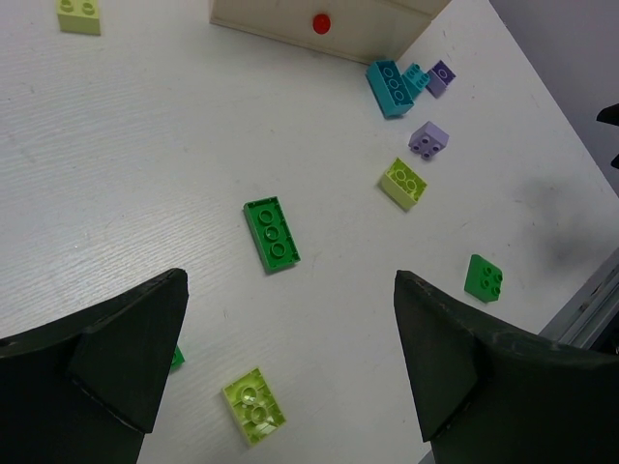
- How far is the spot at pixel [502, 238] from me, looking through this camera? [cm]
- 47.3 cm
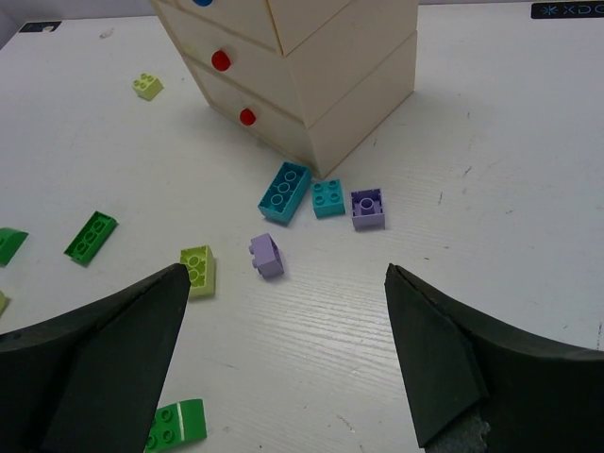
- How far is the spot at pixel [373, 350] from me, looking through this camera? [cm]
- 32.0 cm
